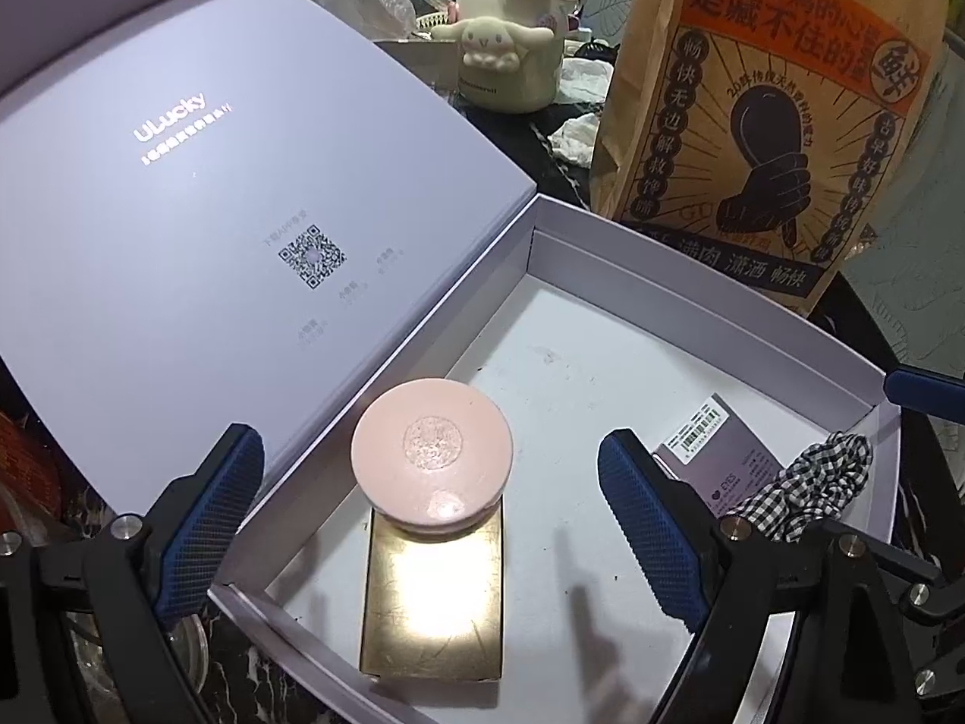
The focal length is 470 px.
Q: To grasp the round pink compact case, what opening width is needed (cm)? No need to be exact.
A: 5
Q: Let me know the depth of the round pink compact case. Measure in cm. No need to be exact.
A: 14
